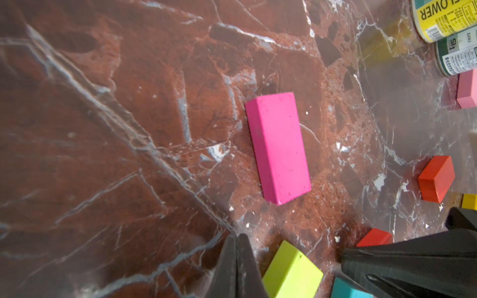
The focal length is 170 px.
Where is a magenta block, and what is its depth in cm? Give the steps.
Position in the image: (272, 113)
Endpoints: (268, 95), (289, 200)
Size in pixels = √((289 − 268)² + (200 − 95)²) = 107 px
Physical size ≈ 5.9 cm
Distance = focal length × physical size ÷ size in pixels = 170 × 5.9 ÷ 107 = 9.4 cm
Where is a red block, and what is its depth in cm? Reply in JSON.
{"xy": [378, 237], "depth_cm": 14.6}
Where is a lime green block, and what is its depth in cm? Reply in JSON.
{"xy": [292, 277], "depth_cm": 9.7}
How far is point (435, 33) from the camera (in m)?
0.213
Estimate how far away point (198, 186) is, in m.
0.092
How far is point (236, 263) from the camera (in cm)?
7.9
